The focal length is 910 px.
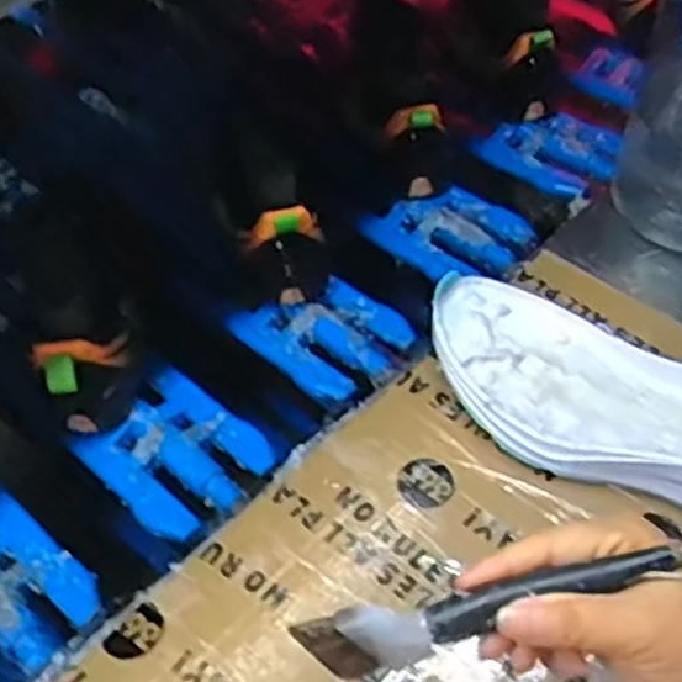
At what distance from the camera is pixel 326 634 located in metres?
0.36

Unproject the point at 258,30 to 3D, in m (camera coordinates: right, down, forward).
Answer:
(-0.092, -0.352, 1.025)

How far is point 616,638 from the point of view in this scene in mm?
342

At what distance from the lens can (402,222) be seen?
2.473 feet

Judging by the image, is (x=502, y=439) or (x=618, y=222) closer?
(x=502, y=439)

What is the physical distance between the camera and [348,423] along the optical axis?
1.902 feet

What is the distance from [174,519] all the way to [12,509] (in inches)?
4.24

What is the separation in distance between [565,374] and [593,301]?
0.298 feet

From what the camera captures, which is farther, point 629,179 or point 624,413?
point 629,179

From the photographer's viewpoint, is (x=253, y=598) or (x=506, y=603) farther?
(x=253, y=598)

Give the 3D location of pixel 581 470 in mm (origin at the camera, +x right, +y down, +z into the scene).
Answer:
(141, 76, 527)

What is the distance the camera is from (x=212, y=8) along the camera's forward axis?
42.07 inches

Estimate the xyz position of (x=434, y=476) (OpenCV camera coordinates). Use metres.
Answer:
(0.057, 0.081, 0.545)

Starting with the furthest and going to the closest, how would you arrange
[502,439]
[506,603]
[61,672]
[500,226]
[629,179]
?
1. [500,226]
2. [629,179]
3. [502,439]
4. [61,672]
5. [506,603]

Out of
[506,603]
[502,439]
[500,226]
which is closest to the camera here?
[506,603]

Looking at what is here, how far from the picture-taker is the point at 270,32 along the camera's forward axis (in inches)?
40.62

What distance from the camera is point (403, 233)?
74.8 cm

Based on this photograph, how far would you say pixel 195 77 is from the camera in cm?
112.0

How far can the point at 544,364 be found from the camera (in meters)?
0.56

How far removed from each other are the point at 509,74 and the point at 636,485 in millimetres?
437

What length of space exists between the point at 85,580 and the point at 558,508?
0.943ft

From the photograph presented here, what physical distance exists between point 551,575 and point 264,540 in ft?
0.70

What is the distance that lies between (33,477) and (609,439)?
1.609ft
